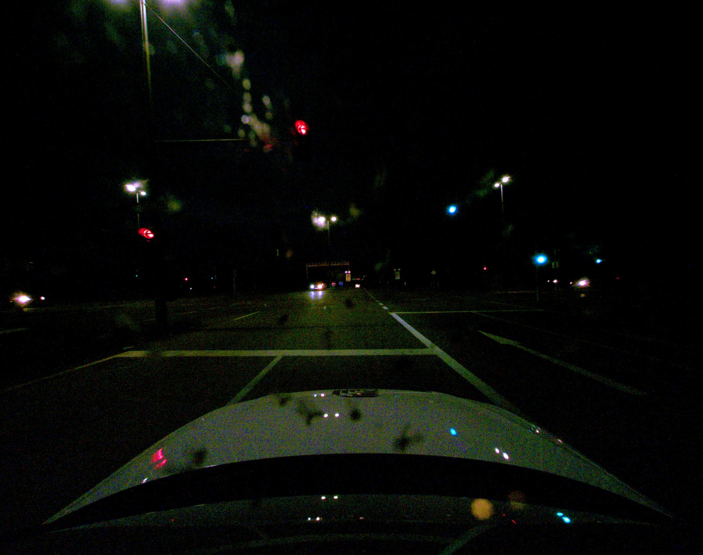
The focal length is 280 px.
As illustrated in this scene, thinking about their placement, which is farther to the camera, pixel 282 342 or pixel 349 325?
pixel 349 325

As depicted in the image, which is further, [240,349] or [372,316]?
[372,316]

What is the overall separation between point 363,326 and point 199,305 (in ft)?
57.7

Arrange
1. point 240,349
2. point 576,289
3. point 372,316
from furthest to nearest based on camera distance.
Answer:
point 576,289, point 372,316, point 240,349

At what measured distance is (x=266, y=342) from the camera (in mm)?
7368

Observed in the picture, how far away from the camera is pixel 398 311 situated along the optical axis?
14.1 meters

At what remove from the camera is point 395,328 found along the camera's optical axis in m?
9.04

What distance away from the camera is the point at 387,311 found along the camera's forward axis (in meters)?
14.1

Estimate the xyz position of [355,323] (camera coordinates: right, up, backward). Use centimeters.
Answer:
(14, -165, -1016)

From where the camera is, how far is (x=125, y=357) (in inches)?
238

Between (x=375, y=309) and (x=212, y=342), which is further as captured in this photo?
(x=375, y=309)

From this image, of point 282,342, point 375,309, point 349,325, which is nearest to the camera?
point 282,342

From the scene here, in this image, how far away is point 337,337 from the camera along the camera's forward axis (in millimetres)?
7892

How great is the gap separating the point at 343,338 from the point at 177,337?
16.1 feet

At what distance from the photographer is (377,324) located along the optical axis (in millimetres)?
10069

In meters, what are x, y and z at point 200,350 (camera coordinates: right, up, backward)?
(-3.45, -1.66, -6.47)

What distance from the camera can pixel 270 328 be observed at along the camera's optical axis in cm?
951

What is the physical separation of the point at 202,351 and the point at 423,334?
560 centimetres

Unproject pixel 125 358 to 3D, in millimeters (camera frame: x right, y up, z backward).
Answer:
(-4808, -1707, -6014)

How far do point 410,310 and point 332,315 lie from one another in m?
4.12

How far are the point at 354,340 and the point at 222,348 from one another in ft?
10.5

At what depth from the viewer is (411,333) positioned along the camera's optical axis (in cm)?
809

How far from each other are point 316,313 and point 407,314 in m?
4.47
